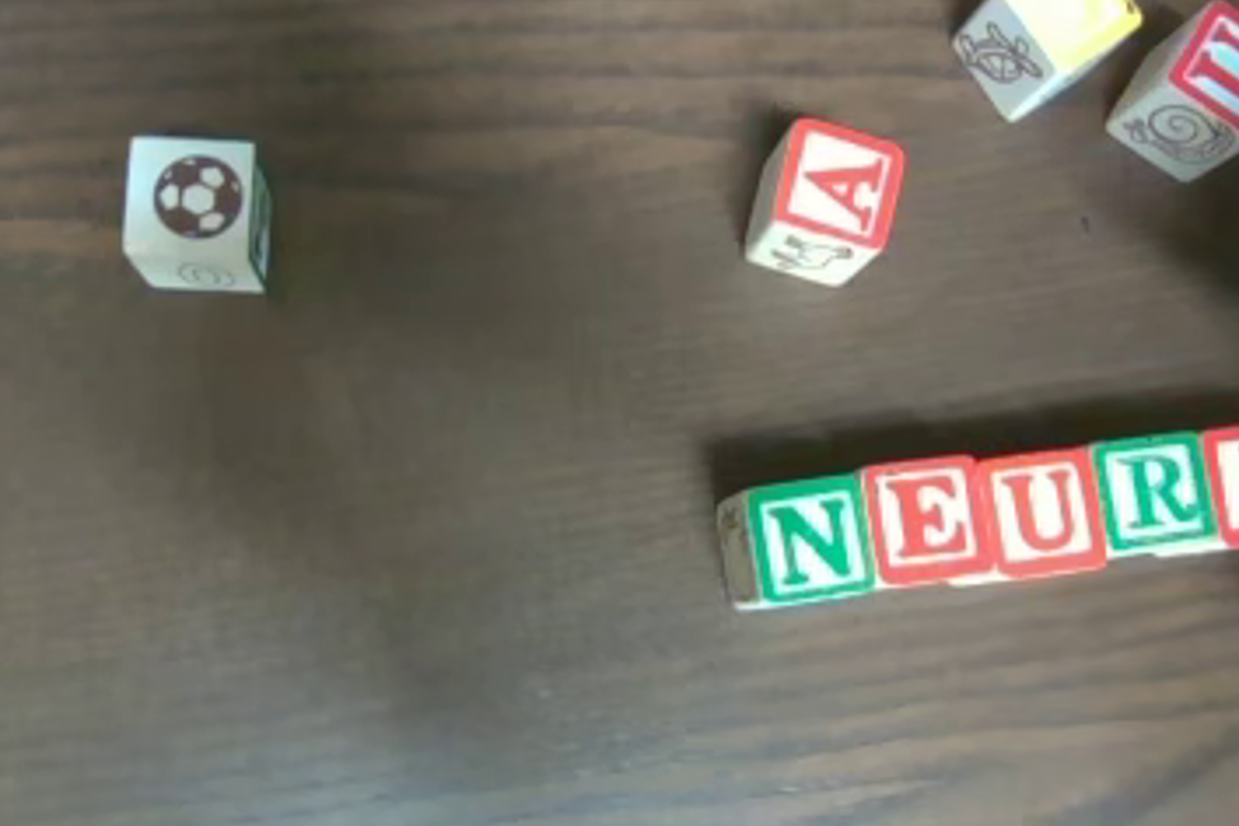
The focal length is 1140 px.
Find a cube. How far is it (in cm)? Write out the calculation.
Location: (194, 225)
Edge pixels: (128, 211), (271, 219)
Size in the image = sqrt((271 - 128)^2 + (219 - 211)^2) = 143 px
Physical size: about 3.4 cm
Depth = focal length * physical size / size in the image = 1140 * 3.4 / 143 = 27.1 cm
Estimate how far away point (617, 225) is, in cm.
31.3
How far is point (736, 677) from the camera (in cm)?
30.1
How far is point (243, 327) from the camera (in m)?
0.302
